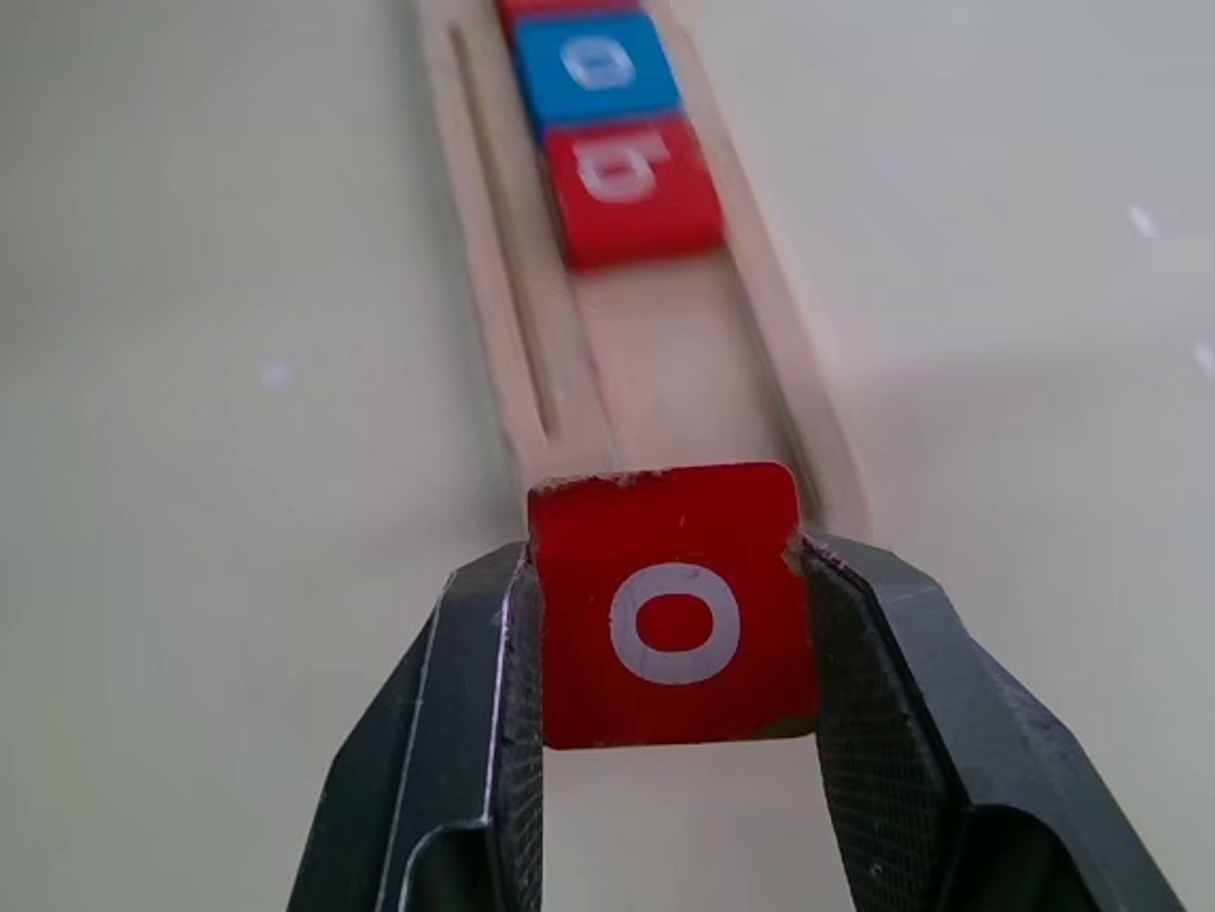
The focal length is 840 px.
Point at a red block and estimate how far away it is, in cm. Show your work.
Position in the image: (637, 200)
Edge pixels: (557, 201), (712, 178)
Apparent span = √((712 - 557)² + (201 - 178)²) = 157 px
Real span ≈ 3.3 cm
Depth = focal length × real span / apparent span = 840 × 3.3 / 157 = 17.7 cm
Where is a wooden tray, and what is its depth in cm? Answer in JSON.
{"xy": [656, 365], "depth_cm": 16.5}
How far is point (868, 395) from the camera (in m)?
0.17
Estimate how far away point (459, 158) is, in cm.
17.9
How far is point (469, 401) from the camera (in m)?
0.16
